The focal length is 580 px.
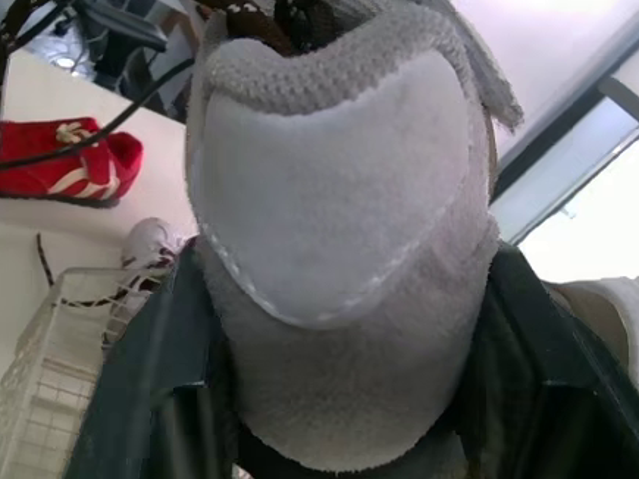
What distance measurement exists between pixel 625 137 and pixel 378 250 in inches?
48.28

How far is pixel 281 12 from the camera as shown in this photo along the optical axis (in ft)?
0.25

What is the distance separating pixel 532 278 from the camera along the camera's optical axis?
0.250 feet

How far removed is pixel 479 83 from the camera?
72 mm

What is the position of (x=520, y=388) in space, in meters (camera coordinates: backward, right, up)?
(-0.065, 0.022, -0.016)

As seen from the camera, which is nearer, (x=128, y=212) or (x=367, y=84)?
(x=367, y=84)

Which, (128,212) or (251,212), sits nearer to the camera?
(251,212)

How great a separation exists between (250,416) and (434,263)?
0.03 m

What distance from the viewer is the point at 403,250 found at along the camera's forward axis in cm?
6.2

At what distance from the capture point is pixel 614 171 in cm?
111.1

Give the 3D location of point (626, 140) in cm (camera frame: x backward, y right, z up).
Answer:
(-112.2, 58.5, 19.0)

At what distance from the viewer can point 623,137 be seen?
1128mm

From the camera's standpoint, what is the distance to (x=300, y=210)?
0.201 feet

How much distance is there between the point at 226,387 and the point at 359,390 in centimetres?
1.6

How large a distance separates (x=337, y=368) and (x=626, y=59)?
44.29 inches

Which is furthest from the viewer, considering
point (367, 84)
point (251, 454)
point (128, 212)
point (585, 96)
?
point (585, 96)

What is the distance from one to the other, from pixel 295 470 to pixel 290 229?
39mm

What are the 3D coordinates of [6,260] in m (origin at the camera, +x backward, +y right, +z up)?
(-0.428, -0.240, -0.016)

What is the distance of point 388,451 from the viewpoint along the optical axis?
79mm

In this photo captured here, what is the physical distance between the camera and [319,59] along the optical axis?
0.06m

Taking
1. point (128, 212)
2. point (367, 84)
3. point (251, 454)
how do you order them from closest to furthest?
point (367, 84), point (251, 454), point (128, 212)

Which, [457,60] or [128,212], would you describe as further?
[128,212]

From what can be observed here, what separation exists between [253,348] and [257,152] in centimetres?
2.4
